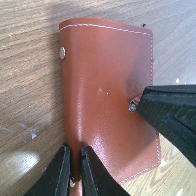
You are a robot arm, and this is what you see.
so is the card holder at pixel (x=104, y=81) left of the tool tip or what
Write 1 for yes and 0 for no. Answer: 0
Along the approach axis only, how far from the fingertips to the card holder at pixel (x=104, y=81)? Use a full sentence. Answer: The approach depth from the fingertips to the card holder at pixel (x=104, y=81) is about 0.7 inches.
